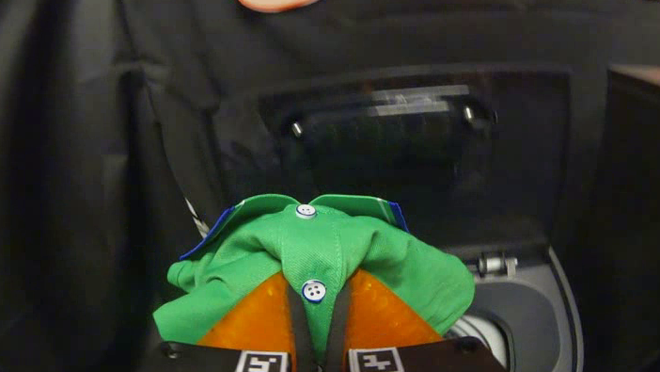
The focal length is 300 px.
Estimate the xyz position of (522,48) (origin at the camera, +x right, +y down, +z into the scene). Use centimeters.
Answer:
(38.0, -28.1, 43.8)

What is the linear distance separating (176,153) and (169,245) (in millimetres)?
282

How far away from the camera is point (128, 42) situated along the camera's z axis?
19.98 inches

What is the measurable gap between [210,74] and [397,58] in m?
0.437

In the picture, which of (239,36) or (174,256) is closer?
(239,36)

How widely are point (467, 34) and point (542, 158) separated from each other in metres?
0.343

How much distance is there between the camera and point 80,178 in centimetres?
48.8

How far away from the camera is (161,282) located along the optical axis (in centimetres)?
69.2

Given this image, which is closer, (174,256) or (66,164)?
(66,164)

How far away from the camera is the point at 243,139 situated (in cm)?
71.6

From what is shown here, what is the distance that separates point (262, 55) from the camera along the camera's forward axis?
583 mm

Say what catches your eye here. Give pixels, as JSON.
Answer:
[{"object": "booth wall", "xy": [20, 104]}, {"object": "washing machine", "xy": [537, 330]}, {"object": "green shirt", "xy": [321, 254]}, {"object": "small metal hinge", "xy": [497, 264]}]

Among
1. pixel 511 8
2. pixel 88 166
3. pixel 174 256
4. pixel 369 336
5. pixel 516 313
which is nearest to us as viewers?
pixel 369 336

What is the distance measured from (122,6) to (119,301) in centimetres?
83.6

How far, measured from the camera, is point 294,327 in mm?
99

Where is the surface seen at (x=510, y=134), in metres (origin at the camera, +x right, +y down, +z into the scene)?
(0.368, -0.104, 0.530)

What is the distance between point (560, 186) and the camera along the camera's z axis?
21.60 inches

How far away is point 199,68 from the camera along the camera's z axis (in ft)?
2.046
